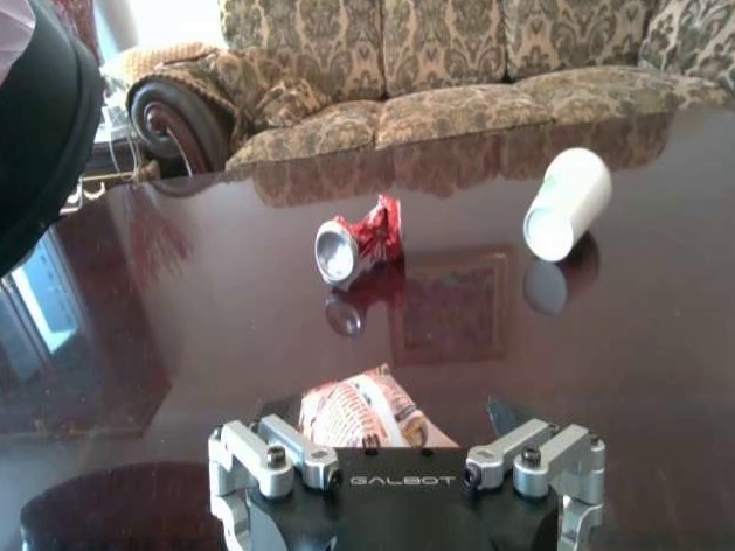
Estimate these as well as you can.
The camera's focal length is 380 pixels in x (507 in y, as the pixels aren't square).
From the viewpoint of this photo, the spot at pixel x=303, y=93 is 1581 millimetres away.
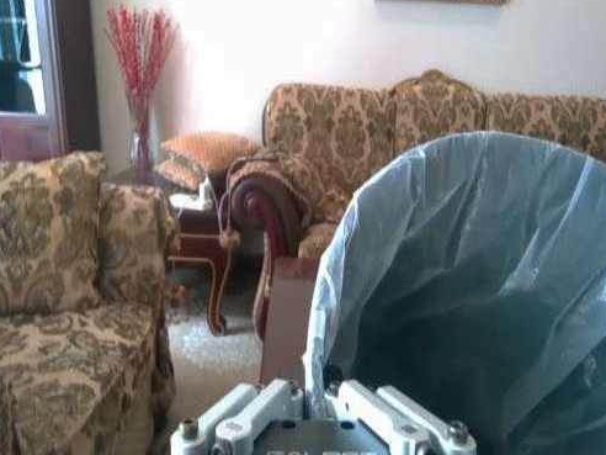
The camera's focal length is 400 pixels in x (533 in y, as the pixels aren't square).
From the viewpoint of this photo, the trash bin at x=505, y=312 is 243 millimetres away.
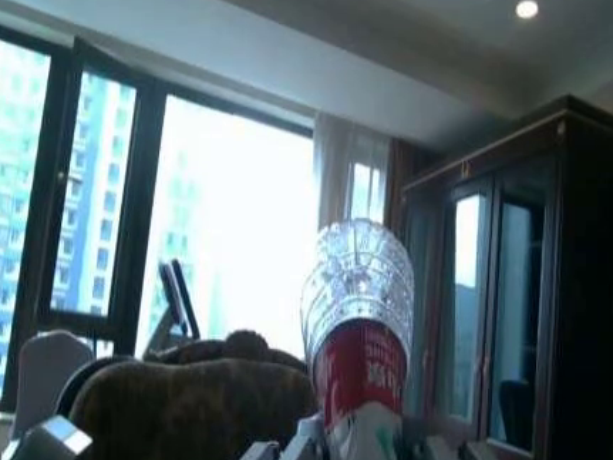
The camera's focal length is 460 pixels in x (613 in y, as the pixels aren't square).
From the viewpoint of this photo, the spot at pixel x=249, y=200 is 2960 millimetres away.
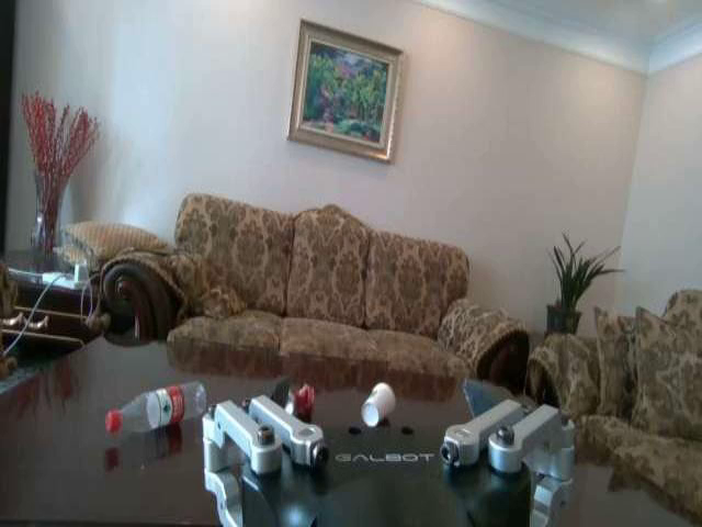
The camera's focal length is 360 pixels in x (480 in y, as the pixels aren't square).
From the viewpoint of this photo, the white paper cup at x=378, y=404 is 1071 millimetres away.
